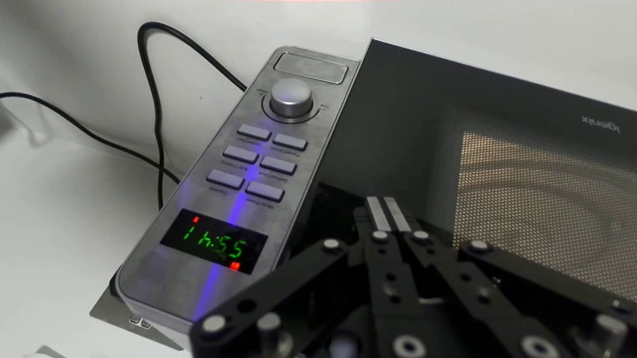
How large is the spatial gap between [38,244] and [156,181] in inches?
7.45

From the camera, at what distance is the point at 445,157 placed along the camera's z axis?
227 millimetres

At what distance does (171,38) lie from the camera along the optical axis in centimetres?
36.5

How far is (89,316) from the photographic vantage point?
0.464 metres

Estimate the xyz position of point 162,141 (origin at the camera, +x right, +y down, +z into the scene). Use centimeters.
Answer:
(-23.4, -5.8, 52.8)

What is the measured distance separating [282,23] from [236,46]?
0.204ft

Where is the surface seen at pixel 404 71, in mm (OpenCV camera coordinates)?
(74, -86, 275)

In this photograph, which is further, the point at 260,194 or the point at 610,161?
the point at 610,161

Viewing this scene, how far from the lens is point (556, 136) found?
0.811 feet

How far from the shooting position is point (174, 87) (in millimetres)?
426

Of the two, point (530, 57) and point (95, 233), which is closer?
point (530, 57)

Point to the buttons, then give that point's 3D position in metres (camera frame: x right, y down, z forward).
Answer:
(241, 154), at (-0.048, -0.016, 0.228)

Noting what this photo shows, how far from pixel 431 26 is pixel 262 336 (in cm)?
27.0

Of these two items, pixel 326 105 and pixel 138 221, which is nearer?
pixel 326 105

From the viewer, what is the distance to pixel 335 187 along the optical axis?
8.19 inches

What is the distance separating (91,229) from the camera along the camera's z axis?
0.535 m

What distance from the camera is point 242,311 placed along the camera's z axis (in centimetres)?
9.2

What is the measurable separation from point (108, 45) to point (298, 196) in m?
0.347

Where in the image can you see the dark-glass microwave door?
(477, 164)
